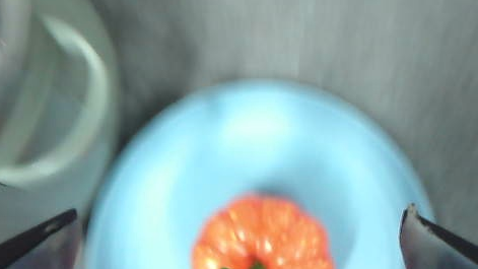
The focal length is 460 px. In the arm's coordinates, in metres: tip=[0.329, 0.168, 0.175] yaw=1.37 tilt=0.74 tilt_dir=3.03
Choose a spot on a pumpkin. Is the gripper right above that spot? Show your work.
Pumpkin: at (262, 268)
Where the gripper would land: (256, 259)
Gap right in the image ≈ 0.003 m
Gap up in the image ≈ -0.005 m
Image right, in the arm's axes = (cos(yaw), sin(yaw)) = (cos(1.37), sin(1.37)) = (0.199, 0.980)
Image up, in the arm's axes = (-sin(yaw), cos(yaw)) = (-0.980, 0.199)
Move = gap right × image right + gap up × image up = 0.003 × (0.199, 0.980) + (-0.005) × (-0.980, 0.199) = (0.005, 0.002) m
New position = tip + move = (0.329, 0.168) + (0.005, 0.002) = (0.334, 0.170) m
Distance to move = √(0.005² + 0.002²) = 0.005 m
Lined up (within 0.02 m)? 0.005 < 0.02, so yes
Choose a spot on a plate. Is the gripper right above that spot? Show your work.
Plate: at (234, 136)
Where the gripper would land: (256, 259)
Gap right in the image ≈ -0.016 m
Gap up in the image ≈ 0.084 m
Image right, in the arm's axes = (cos(yaw), sin(yaw)) = (cos(1.37), sin(1.37)) = (0.199, 0.980)
Image up, in the arm's axes = (-sin(yaw), cos(yaw)) = (-0.980, 0.199)
Move = gap right × image right + gap up × image up = -0.016 × (0.199, 0.980) + 0.084 × (-0.980, 0.199) = (-0.086, 0.001) m
New position = tip + move = (0.329, 0.168) + (-0.086, 0.001) = (0.243, 0.169) m
Distance to move = √((-0.086)² + 0.001²) = 0.086 m
Lined up (within 0.02 m)? 0.086 ≥ 0.02, so no
